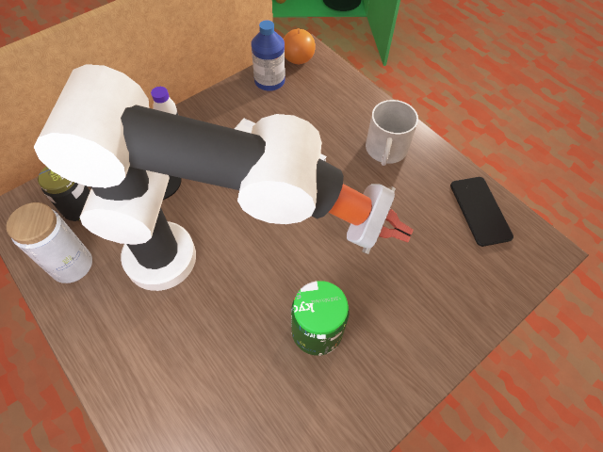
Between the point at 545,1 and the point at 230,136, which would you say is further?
the point at 545,1

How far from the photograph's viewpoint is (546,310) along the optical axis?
1.559 m

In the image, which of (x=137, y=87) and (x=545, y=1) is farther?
(x=545, y=1)

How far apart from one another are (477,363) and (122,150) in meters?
0.608

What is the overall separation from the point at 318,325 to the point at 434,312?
24.2cm

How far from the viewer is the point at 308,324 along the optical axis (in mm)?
635

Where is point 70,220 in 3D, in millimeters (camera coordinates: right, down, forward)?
(-428, -10, 846)

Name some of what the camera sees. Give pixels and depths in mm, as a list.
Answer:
- jar (318,317): 640 mm
- mug (393,121): 944 mm

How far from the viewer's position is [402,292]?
2.580 ft

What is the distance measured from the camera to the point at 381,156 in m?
0.916

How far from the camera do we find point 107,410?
26.85 inches

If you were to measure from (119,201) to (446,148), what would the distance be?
2.169 ft

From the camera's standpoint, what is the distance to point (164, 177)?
2.134 feet

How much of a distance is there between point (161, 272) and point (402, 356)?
0.417 metres

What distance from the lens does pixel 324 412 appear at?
0.686 metres

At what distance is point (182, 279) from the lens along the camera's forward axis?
780 mm

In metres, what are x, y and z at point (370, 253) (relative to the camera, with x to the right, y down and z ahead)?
(0.125, 0.050, 0.823)

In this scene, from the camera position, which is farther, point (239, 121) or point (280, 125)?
point (239, 121)
